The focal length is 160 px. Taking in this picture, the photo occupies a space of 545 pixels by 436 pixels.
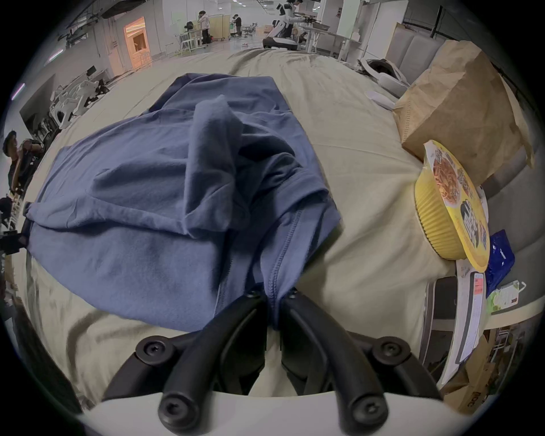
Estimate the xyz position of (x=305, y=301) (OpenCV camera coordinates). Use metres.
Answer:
(0.018, 0.045, 0.079)

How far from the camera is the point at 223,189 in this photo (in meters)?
0.096

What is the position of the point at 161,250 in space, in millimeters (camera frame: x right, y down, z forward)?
(-91, 26, 112)

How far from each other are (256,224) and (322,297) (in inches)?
2.89

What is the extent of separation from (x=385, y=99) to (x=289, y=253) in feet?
1.421

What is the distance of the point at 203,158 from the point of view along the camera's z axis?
0.090 meters

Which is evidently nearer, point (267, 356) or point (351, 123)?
point (267, 356)

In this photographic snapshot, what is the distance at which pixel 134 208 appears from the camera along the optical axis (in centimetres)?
11.9

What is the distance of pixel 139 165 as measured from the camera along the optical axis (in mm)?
124

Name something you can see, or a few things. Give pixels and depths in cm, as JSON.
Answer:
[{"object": "shirt", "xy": [148, 192], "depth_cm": 12.5}]

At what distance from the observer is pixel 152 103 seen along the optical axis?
0.200m

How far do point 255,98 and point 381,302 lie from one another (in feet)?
0.897

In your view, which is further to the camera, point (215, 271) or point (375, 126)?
point (375, 126)

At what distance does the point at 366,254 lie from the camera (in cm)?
12.3

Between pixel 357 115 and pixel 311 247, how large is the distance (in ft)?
0.810

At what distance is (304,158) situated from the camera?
15.0 centimetres

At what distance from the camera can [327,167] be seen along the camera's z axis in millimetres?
155

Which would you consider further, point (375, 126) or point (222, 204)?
point (375, 126)
